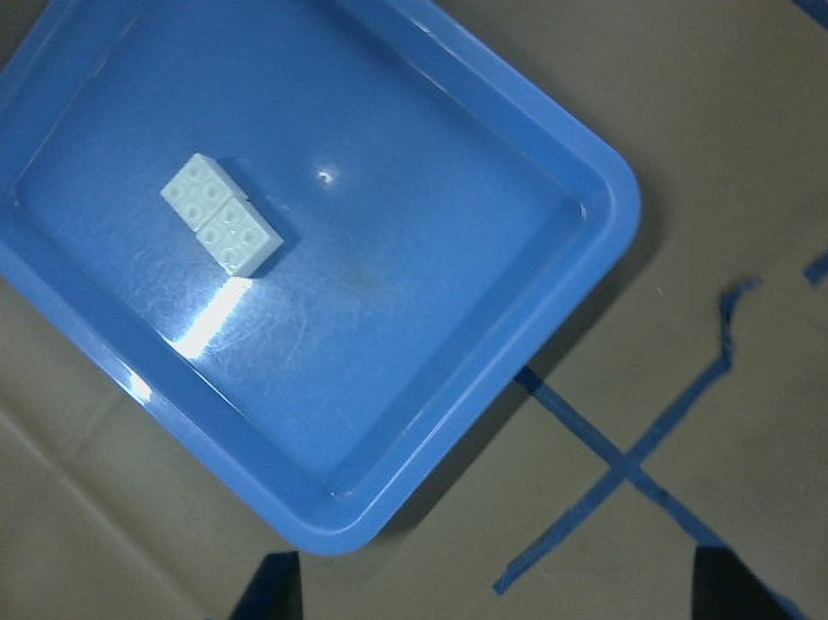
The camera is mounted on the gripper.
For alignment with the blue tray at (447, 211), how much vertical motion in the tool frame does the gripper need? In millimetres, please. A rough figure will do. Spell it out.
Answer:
Up: one hundred seven millimetres
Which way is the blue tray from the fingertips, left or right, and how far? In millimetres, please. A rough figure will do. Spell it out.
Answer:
Left: twelve millimetres
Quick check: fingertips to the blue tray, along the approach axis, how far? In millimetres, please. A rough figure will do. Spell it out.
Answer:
Two hundred six millimetres
